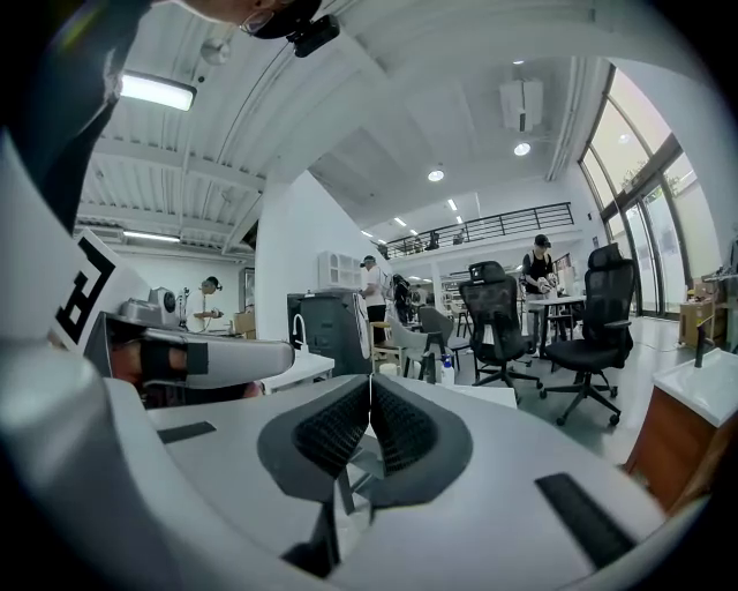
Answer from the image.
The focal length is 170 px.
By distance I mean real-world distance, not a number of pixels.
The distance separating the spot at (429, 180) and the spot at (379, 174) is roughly 1.83 m.
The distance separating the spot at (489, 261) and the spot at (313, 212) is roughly 3.17 m.
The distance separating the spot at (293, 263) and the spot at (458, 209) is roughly 6.51 m.
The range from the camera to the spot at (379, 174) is 5.77 m.
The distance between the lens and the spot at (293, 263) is 2.70 m.
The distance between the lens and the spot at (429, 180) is 5.56 m.
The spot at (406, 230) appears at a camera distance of 7.98 m.
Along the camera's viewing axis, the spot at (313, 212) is 3.20 m out.
